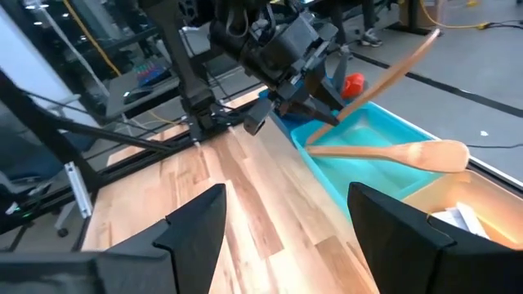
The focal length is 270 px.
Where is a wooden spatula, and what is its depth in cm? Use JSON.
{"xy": [440, 156], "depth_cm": 37.8}
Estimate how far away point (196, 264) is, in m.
0.072
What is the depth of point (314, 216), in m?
0.462
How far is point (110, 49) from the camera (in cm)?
311.9
